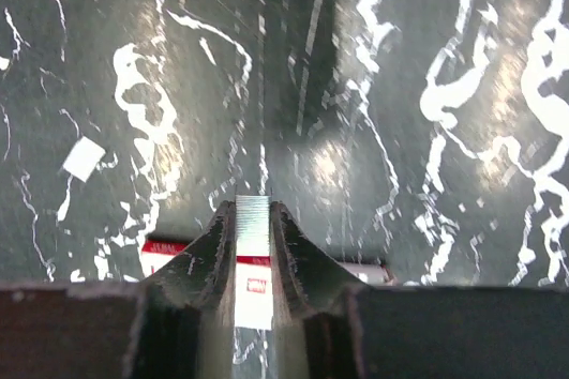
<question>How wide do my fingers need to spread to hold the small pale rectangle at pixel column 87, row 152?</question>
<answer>1.3 centimeters.</answer>
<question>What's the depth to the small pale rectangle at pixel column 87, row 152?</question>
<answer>19.5 centimeters.</answer>
